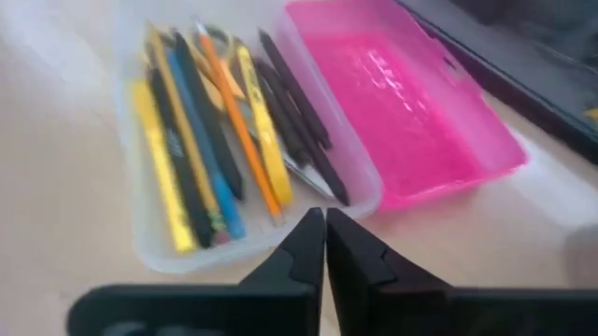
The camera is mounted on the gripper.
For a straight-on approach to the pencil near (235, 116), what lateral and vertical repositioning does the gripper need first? 5.4 cm to the left and 1.5 cm up.
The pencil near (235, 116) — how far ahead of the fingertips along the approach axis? Approximately 11.2 cm.
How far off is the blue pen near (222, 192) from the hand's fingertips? Approximately 9.1 cm.
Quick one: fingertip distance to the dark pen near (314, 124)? Approximately 11.6 cm.
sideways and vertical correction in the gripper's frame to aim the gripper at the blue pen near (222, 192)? 5.6 cm to the left and 2.3 cm down.
